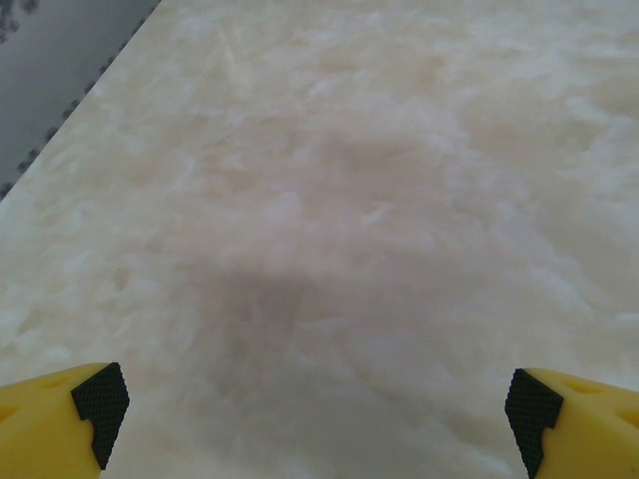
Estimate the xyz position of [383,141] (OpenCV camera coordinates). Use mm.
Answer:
(41, -59, 228)

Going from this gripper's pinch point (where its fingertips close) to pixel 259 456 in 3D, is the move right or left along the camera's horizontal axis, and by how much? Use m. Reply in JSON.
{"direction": "left", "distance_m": 0.022}

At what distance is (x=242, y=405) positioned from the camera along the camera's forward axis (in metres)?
0.164

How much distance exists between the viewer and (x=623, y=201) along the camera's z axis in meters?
0.188

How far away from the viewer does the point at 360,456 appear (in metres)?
0.149

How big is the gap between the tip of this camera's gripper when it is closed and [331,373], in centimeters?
7.5

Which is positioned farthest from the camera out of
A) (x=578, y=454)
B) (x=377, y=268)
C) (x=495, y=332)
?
(x=377, y=268)

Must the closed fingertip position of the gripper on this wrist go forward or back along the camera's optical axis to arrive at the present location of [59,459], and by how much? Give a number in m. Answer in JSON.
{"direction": "back", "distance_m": 0.021}

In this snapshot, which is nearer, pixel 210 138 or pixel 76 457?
pixel 76 457

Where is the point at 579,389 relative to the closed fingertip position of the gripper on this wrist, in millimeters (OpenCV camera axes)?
(52, -5, -16)

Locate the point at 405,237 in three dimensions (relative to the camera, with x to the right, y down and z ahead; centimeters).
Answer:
(4.6, -0.3, 19.4)

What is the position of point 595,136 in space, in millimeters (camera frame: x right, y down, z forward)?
(152, -58, 209)

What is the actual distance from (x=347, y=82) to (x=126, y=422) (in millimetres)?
229

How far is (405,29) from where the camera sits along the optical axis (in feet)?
0.915

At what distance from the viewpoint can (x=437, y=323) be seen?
17.1 cm

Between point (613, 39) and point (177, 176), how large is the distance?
28.5 centimetres

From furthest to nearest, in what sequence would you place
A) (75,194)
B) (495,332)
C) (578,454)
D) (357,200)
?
1. (75,194)
2. (357,200)
3. (495,332)
4. (578,454)

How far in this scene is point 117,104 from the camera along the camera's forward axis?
0.280 meters

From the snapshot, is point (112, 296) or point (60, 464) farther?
point (112, 296)

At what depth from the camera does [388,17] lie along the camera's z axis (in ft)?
0.950

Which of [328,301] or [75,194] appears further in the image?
[75,194]

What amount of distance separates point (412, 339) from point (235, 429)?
8.3cm

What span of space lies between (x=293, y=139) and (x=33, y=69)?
21.8cm

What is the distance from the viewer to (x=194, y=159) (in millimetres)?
242

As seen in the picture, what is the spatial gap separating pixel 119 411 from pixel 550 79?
0.903 ft

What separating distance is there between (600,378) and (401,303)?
81 millimetres

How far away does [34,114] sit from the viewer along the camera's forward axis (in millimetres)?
298
